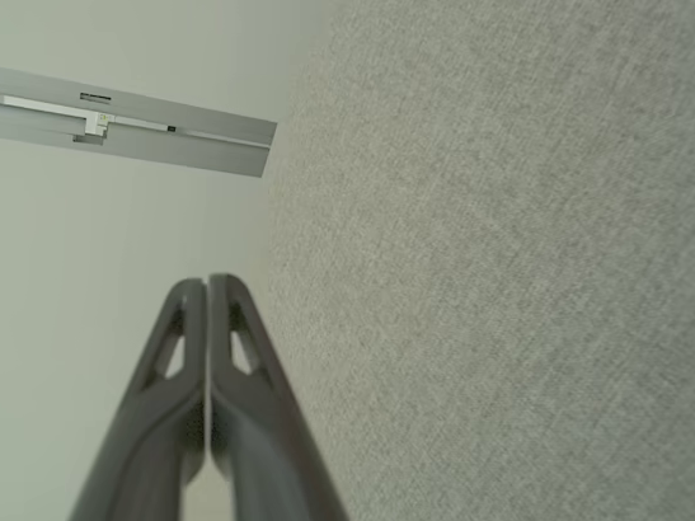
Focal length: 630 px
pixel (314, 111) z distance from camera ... 37 cm
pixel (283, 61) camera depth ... 73 cm
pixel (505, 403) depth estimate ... 20 cm
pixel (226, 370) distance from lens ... 8 cm
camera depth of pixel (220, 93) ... 73 cm
